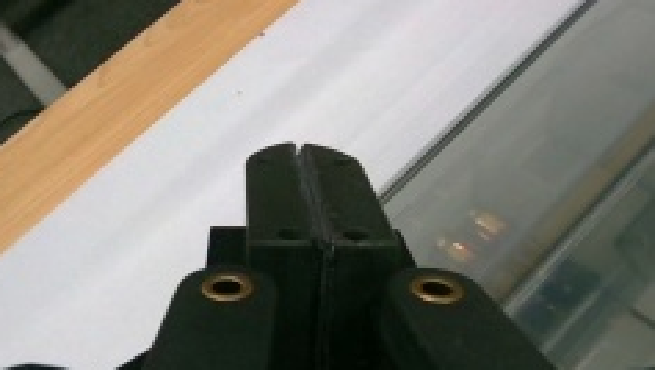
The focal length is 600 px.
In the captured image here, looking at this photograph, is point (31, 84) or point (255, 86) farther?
point (31, 84)

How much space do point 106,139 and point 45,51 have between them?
4.449 ft

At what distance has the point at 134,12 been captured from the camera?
1.541m

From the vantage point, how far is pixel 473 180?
0.786ft

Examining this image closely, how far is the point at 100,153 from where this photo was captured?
1.137ft

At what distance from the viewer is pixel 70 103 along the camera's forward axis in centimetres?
37.8

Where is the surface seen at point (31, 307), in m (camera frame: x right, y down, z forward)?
(-0.141, 0.058, 0.268)

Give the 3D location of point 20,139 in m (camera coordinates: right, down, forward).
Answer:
(-0.197, -0.030, 0.366)

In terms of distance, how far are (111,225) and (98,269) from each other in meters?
0.025

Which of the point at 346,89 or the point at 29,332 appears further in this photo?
the point at 346,89

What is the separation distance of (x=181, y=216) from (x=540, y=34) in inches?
7.73

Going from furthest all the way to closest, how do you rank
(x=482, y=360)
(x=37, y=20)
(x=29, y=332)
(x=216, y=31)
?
(x=37, y=20) → (x=216, y=31) → (x=29, y=332) → (x=482, y=360)

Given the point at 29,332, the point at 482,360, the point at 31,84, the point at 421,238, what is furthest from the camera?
the point at 31,84

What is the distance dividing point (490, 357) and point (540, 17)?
0.284 metres

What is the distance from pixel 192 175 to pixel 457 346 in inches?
9.63

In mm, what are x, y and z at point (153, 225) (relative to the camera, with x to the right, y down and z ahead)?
(-85, 20, 284)

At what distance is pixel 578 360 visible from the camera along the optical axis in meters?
0.213

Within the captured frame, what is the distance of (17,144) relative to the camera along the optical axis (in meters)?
0.364

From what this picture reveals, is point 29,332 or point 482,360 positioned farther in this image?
point 29,332

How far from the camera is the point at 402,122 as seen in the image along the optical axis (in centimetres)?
29.3

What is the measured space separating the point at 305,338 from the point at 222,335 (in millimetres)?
22

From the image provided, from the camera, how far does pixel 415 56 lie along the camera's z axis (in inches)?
12.48

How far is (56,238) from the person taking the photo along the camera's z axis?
0.290 meters
